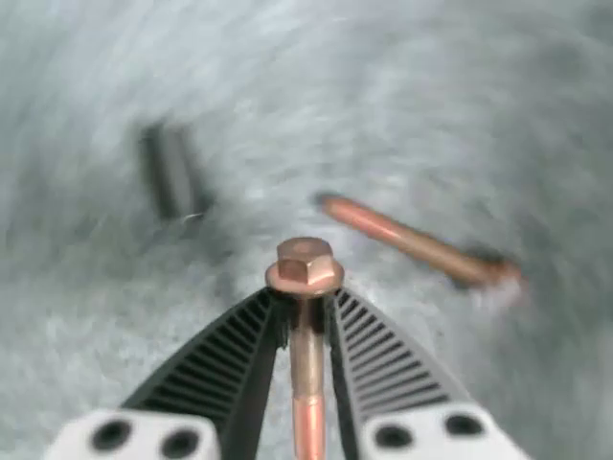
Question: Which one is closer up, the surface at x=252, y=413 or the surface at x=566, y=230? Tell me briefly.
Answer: The surface at x=252, y=413 sits closer.

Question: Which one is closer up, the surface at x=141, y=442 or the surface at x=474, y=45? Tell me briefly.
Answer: The surface at x=141, y=442 sits closer.

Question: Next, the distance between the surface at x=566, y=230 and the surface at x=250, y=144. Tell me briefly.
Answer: ~0.124 m

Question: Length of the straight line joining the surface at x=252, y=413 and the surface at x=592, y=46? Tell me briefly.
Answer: Somewhere around 0.169 m.

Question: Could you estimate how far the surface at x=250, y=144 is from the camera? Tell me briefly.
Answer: Roughly 0.166 m.

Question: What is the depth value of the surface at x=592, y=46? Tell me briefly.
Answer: Looks like 0.156 m.

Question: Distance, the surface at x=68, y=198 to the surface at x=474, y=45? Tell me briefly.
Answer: I get 0.165 m.

